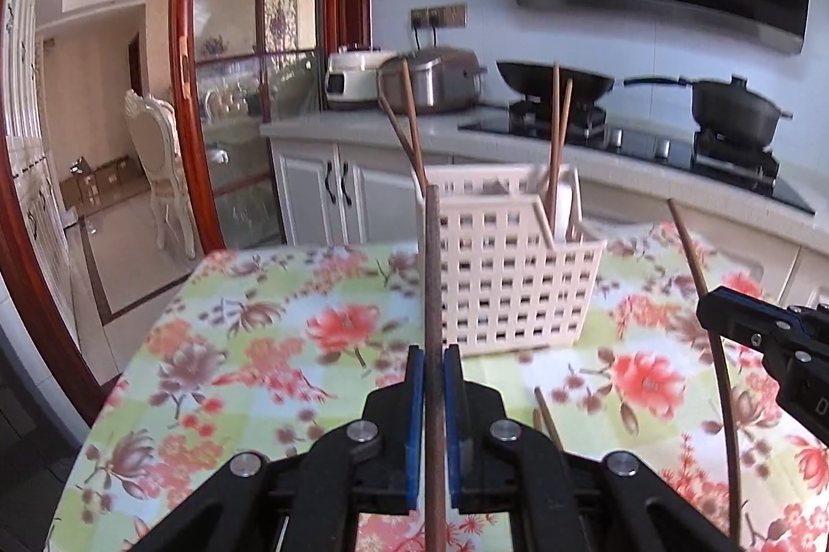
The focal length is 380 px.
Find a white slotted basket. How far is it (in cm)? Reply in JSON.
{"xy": [515, 289], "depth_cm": 29.3}
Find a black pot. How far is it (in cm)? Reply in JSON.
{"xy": [730, 111], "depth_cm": 56.4}
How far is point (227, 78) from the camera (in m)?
1.13
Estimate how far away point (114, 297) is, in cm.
164.0
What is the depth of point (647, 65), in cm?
90.6
